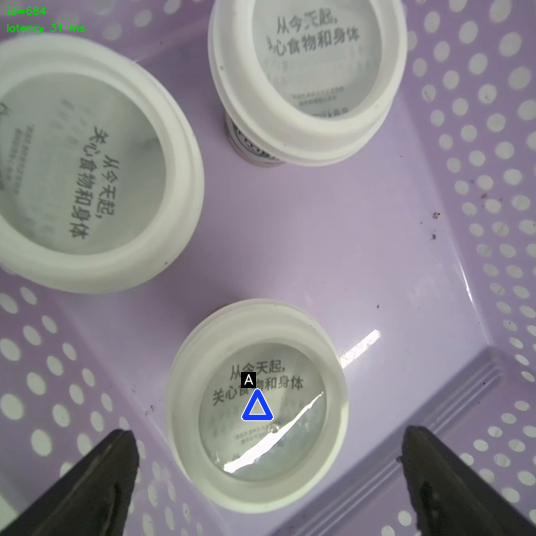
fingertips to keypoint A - 1.3 centimeters
